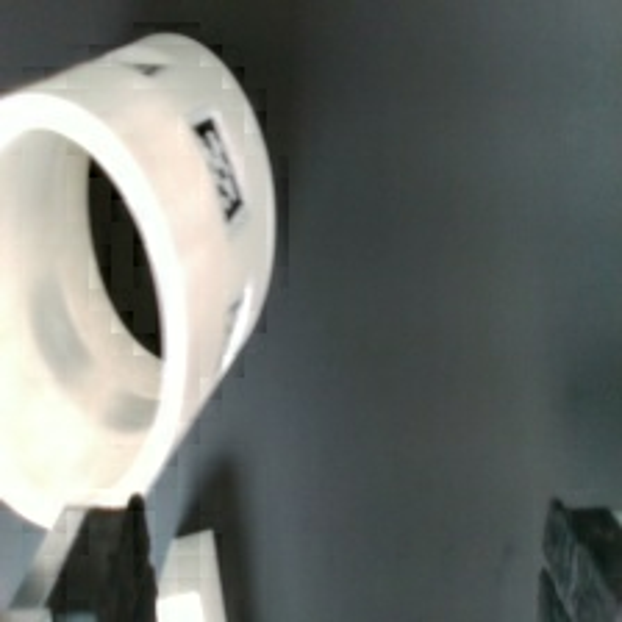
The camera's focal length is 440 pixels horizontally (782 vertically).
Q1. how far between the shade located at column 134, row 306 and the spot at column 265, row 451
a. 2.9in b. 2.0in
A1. a

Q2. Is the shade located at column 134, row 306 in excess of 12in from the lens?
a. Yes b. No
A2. b

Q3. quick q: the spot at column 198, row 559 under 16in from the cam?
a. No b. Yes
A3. b

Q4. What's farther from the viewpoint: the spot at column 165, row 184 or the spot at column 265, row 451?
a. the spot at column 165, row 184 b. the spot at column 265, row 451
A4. b

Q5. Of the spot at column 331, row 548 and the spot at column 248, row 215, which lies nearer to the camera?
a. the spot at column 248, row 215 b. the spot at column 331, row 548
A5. a

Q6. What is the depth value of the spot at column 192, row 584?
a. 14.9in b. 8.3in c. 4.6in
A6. b

